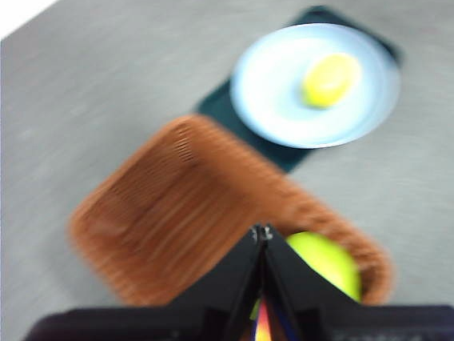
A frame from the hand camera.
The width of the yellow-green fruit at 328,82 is 5.5 cm.
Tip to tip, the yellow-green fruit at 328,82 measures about 8.0 cm.
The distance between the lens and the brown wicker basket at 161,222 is 43.3 cm.
